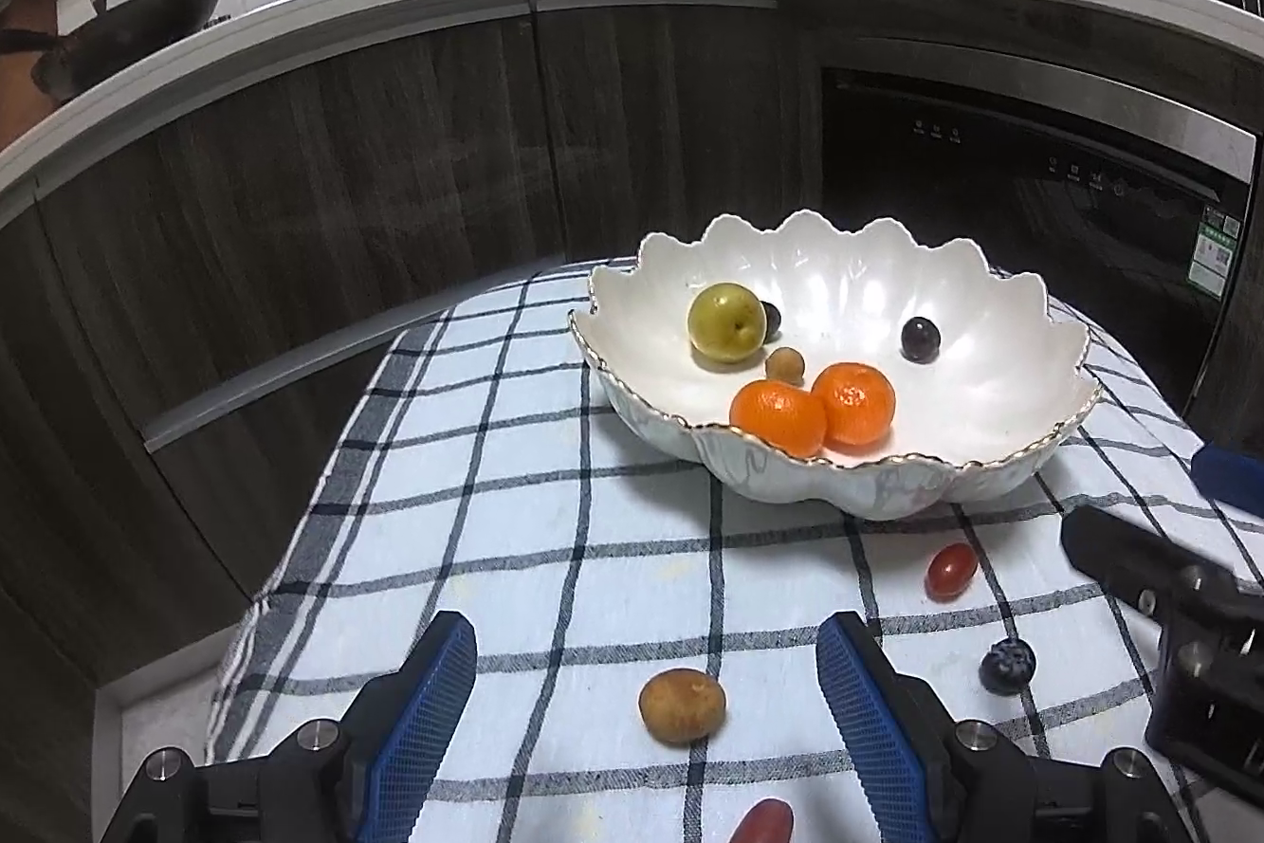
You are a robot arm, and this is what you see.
If this image were projected onto a thin translucent screen, which side of the blueberry would the brown fruit at (682, 706) seem to be on, left or right, to someone standing behind the screen?
A) right B) left
A)
Would the blueberry be cut away before the middle if you cropped the photo bit by bit from its left side?
A) no B) yes
A)
